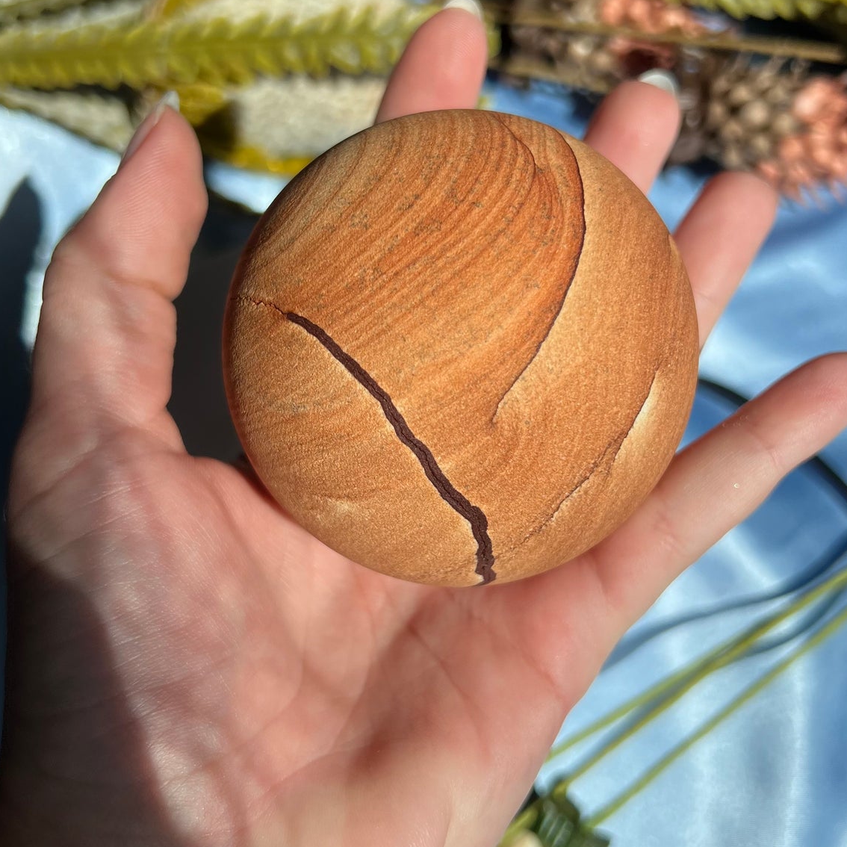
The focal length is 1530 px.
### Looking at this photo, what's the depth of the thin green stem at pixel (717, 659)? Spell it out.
Thirty-four centimetres.

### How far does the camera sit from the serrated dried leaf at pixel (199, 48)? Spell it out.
Thirty centimetres.

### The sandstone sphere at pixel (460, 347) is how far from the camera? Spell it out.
Twenty-four centimetres.

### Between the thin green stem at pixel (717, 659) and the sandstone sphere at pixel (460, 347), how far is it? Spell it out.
Thirteen centimetres.

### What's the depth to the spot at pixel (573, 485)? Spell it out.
Twenty-five centimetres.

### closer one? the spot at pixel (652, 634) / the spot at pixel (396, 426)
The spot at pixel (396, 426).

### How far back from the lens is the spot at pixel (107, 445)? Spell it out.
Twenty-six centimetres.

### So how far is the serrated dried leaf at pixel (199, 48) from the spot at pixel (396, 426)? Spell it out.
Eleven centimetres.

